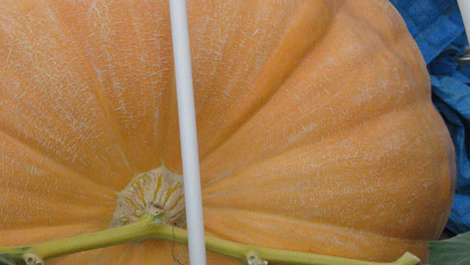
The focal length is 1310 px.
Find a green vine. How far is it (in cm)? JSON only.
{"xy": [177, 234], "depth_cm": 203.0}
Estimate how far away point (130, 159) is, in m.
2.11
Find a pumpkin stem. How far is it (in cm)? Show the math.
Position in the image: (151, 199)
Opposite edges: (113, 213), (183, 190)
Size in pixels = √((183 - 113)² + (213 - 190)²) = 74 px
Actual size ≈ 11.8 cm
Depth = focal length × actual size / size in pixels = 1310 × 11.8 / 74 = 208.9 cm
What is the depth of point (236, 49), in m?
2.13
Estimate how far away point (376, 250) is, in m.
2.17
